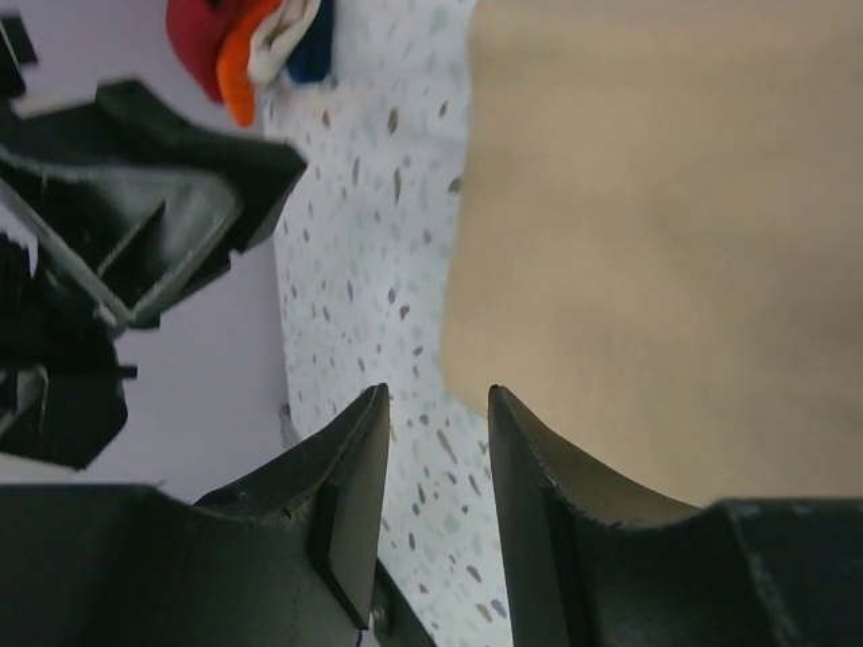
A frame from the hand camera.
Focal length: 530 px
Query: Distance between end-effector fingertips and the cloth located at [277, 37]? Use inches. Roughly is fine. Digits only.
Result: 15
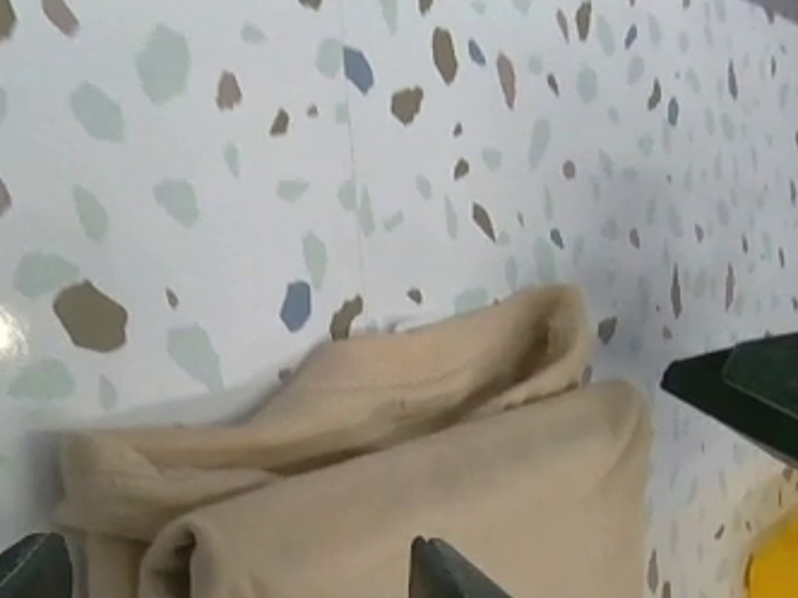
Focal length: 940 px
Query: Distance between end-effector fingertips and the cloth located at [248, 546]? Use inches. Roughly is fine. Digits only.
Result: 2
